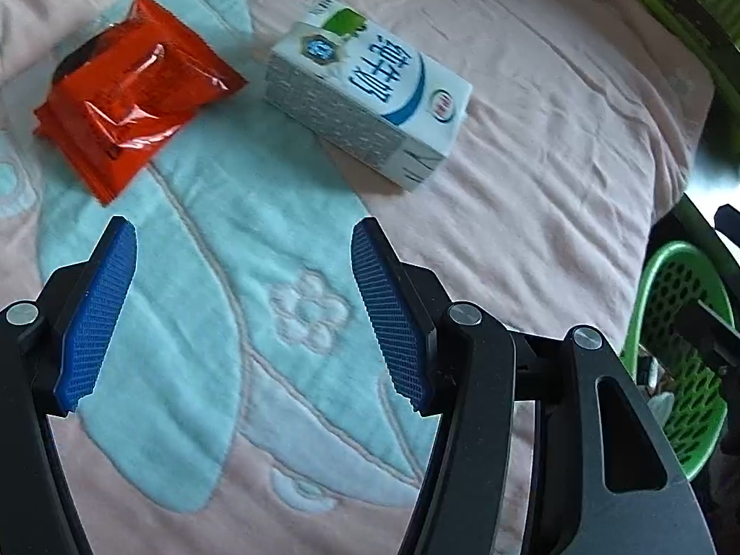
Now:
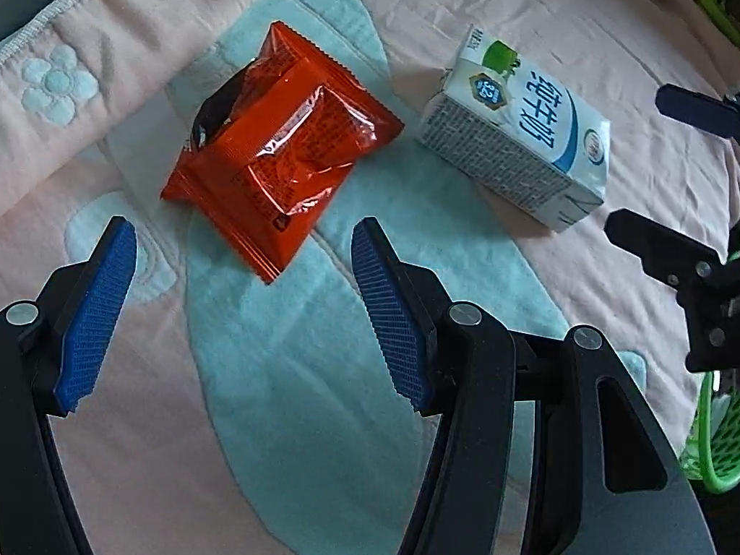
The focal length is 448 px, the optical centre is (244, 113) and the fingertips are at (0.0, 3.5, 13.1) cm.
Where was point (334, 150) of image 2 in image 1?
[170, 97]
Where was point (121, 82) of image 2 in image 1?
[15, 45]
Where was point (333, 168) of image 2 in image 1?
[171, 113]
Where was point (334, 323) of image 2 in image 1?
[159, 247]
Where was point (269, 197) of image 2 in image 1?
[103, 130]
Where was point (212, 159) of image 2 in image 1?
[61, 99]
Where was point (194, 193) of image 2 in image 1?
[52, 129]
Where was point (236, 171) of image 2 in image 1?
[76, 107]
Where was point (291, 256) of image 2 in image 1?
[125, 183]
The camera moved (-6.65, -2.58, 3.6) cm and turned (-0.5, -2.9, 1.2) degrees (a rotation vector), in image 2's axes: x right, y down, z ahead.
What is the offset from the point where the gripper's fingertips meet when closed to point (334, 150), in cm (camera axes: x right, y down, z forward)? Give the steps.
In image 1: (170, 97)
Lens distortion: small
Corrected for the turn = (170, 97) rotated by (0.5, 2.9, -1.2) degrees = (193, 95)
Disparity in x = 193 − 334 = -141 px
Pixels from centre = 193 − 244 = -51 px
Depth = (focal length × move right − pixels from centre × move ahead) / disparity = (448 × (-6.65) − (-51) × 3.6) / (-141) = (-2979.2 − (-183.6)) / (-141) = -2795.6 / (-141) = 19.8 cm
Right of the camera = (x − centre x) × depth / focal length = (334 − 244) × 19.8 / 448 = 4.0 cm
Down from the camera = (y − centre y) × depth / focal length = (150 − 113) × 19.8 / 448 = 1.6 cm
From the fingertips = (right, down, depth) − fingertips = (4.0, 1.6, 19.8) − (0.0, 3.5, 13.1) = (4.0, -1.9, 6.7) cm
Between the fingers? no
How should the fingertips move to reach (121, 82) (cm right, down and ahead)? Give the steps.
In image 1: (15, 45)
Lens distortion: too large to triangulate
Depth ≈ 21.5 cm
Right of the camera ≈ -6.1 cm
Down from the camera ≈ -1.5 cm
From the fingertips = (right, down, depth) − fingertips = (-6.1, -1.5, 21.5) − (0.0, 3.5, 13.1) = (-6.1, -5.0, 8.4) cm
Between the fingers? no
